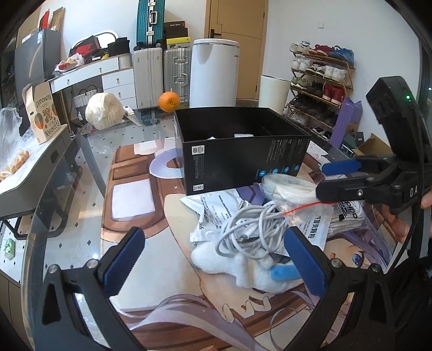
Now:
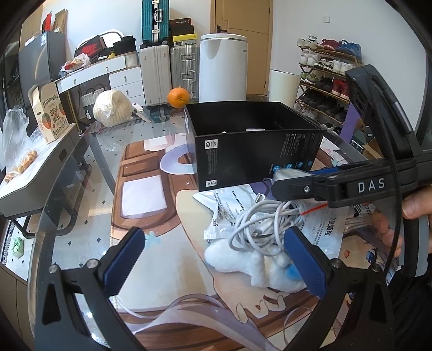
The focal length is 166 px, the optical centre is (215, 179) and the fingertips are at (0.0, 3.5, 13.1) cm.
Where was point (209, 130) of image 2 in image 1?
[197, 136]
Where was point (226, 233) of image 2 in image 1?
[211, 235]
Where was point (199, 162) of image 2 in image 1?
[186, 167]
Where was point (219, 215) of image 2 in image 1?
[205, 218]
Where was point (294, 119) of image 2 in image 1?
[282, 125]
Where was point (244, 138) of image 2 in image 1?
[231, 144]
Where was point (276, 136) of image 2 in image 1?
[263, 142]
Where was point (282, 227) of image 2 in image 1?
[268, 230]
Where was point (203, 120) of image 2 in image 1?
[191, 126]
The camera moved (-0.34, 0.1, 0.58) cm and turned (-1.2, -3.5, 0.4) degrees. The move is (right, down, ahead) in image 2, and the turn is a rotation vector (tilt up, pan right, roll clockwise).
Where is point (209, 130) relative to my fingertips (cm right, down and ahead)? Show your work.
Same point in image 1: (197, 136)
Lens distortion: small
Without the rotation = (197, 136) rotated by (1.2, 3.5, -0.4) degrees = (207, 133)
Parallax in y = 133 - 130 = 3 px, too small to triangulate
Depth by eye ≈ 27.0 cm
Right of the camera ≈ -0.9 cm
Down from the camera ≈ -8.2 cm
Offset = (right, down, depth) - fingertips = (-0.9, -8.2, 27.0) - (0.0, 3.5, 13.1) = (-0.9, -11.7, 13.9) cm
Between the fingers? no
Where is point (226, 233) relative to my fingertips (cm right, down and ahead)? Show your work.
Same point in image 1: (211, 235)
Lens distortion: small
Without the rotation = (211, 235) rotated by (1.2, 3.5, -0.4) degrees = (222, 231)
Parallax in x = 222 - 226 = -4 px, too small to triangulate
Depth by eye ≈ 13.1 cm
Right of the camera = (x - centre x) · depth / focal length = (226 - 215) · 13.1 / 166 = 0.9 cm
Down from the camera = (y - centre y) · depth / focal length = (233 - 179) · 13.1 / 166 = 4.3 cm
Offset = (right, down, depth) - fingertips = (0.9, 4.3, 13.1) - (0.0, 3.5, 13.1) = (0.9, 0.8, 0.0) cm
Between the fingers? yes
